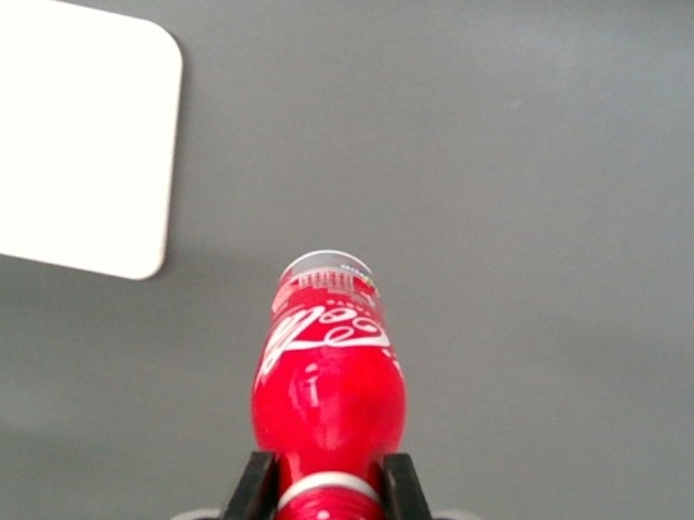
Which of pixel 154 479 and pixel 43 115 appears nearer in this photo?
pixel 43 115

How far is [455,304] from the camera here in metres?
0.64

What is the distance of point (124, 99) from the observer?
603 mm

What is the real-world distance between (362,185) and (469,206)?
11.3cm

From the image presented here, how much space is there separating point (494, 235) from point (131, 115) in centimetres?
39.4

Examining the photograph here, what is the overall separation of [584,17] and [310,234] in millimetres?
343

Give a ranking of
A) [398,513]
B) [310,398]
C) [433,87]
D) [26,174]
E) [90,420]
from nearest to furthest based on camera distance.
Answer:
[398,513], [310,398], [433,87], [26,174], [90,420]

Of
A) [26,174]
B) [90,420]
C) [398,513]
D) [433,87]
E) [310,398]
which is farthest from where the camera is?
[90,420]

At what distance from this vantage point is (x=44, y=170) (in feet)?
2.04

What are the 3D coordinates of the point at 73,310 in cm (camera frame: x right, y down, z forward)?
(-30.5, 5.7, 66.0)

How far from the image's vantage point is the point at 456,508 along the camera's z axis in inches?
27.54

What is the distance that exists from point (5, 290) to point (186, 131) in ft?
0.91

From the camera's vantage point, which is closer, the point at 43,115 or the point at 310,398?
the point at 310,398

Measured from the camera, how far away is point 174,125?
60.6 centimetres

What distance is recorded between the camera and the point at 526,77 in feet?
1.90

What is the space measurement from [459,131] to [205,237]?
288mm

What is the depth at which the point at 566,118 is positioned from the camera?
58.7 cm

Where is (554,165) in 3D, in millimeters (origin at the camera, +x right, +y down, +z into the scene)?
(212, -96, 598)

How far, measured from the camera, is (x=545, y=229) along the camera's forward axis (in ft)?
2.02

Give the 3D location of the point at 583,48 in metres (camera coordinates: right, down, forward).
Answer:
(0.230, -0.206, 0.571)

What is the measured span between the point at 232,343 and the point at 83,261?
0.18 meters

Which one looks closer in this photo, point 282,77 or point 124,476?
point 282,77

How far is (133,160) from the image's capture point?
0.62 metres
